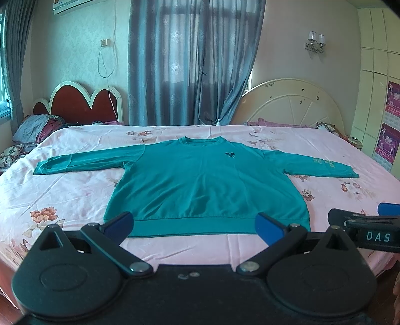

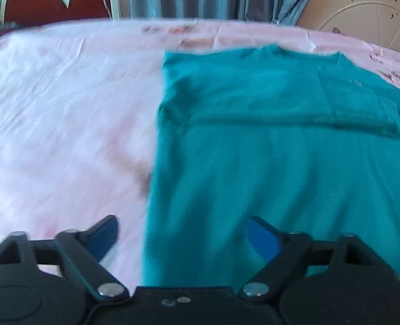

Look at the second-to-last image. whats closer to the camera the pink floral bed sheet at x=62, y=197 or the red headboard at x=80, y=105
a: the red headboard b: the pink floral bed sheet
b
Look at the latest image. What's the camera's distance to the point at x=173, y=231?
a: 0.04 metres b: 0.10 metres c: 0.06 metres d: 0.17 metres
d
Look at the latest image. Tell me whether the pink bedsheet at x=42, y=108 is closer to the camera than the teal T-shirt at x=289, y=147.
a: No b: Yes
a
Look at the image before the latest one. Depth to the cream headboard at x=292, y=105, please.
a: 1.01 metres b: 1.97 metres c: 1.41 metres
b
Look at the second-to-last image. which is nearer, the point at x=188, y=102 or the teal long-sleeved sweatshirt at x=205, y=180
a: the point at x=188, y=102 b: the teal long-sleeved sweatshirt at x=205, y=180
b
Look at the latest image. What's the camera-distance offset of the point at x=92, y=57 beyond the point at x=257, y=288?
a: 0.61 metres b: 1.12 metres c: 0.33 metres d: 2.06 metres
c
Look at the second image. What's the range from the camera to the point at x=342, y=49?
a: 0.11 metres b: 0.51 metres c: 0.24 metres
b
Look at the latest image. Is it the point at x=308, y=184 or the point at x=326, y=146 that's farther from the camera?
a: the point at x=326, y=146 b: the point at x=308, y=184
a
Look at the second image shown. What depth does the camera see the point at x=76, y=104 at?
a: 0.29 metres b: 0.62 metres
a
